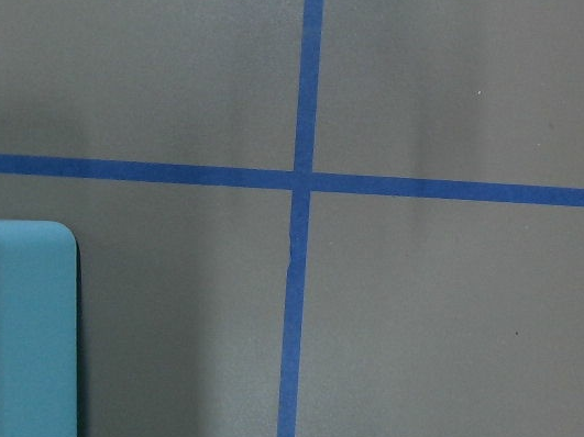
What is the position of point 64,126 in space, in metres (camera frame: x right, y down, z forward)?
(-0.121, -0.049, 0.273)

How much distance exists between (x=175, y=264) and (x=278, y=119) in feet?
0.318

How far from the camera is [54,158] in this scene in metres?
0.273

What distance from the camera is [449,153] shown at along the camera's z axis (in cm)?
27.9

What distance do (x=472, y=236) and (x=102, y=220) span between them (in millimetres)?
203

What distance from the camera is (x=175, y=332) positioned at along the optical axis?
0.280m

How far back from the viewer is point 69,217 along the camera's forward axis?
0.275 meters

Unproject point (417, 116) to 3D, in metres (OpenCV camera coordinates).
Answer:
(0.069, -0.056, 0.277)

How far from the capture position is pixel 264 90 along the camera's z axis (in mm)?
274

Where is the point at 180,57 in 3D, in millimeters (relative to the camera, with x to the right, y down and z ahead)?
(-59, -85, 272)

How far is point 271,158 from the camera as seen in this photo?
0.907 ft

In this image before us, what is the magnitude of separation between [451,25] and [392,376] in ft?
0.645

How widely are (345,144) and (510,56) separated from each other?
0.102 m

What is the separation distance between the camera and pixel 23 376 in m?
0.205

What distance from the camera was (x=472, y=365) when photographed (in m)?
0.285

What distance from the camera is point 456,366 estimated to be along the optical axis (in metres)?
0.285

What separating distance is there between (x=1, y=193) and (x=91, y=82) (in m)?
0.076

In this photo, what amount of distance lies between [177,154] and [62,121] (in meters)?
0.063
